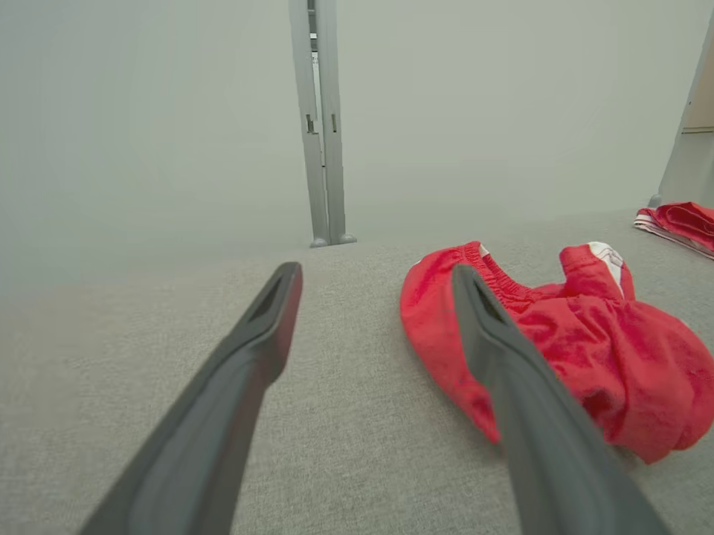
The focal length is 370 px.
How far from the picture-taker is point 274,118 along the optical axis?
68.7 cm

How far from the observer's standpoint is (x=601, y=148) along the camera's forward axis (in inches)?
35.28

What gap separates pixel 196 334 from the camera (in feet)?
1.09

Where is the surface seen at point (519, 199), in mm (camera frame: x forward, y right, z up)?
(909, 414, 174)

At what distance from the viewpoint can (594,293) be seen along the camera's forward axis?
0.25 m

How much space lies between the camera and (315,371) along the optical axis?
11.15 inches

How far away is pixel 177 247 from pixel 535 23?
87.4cm

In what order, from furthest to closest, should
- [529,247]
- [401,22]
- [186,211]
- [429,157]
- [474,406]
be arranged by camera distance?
[429,157]
[186,211]
[401,22]
[529,247]
[474,406]

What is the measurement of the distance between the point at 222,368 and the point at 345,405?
20.0 centimetres

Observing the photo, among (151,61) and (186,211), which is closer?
(151,61)

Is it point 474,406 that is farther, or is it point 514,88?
point 514,88

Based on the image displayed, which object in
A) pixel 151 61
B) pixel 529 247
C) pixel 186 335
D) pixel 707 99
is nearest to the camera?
pixel 186 335

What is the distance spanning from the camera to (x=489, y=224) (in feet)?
3.02

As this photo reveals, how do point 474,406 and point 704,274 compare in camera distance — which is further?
point 704,274

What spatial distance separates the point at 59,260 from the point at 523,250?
0.83m

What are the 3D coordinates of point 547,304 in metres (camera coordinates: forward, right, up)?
(0.228, 0.121, -0.023)

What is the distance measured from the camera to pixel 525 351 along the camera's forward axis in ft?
0.25

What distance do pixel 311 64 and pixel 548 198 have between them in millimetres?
676

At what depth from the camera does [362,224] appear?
2.753 ft

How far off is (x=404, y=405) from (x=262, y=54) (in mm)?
640

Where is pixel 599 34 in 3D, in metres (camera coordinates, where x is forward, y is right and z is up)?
(0.755, 0.536, 0.517)

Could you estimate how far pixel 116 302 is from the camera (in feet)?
1.29

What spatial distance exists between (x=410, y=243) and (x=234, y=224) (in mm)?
433
